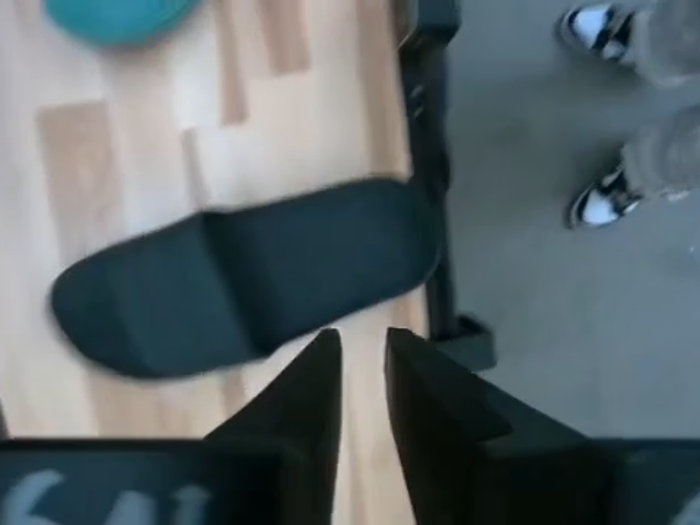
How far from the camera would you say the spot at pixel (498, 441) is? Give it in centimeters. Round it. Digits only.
6
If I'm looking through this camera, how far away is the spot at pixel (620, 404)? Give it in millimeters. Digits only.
1208
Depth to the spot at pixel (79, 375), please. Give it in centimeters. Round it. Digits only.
31
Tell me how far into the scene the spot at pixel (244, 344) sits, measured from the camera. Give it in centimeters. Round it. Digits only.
29
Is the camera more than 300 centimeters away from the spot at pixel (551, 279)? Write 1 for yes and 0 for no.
0
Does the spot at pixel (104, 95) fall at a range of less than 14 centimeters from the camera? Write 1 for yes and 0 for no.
0
